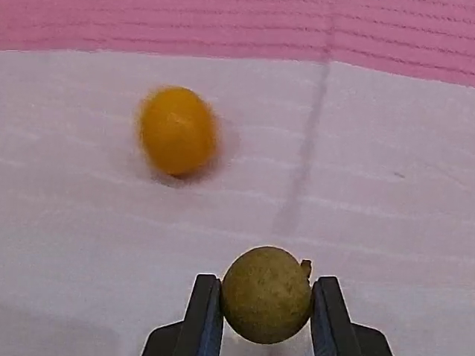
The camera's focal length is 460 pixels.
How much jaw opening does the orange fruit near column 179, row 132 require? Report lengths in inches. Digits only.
1.3
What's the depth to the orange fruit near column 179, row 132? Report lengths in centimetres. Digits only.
19.0
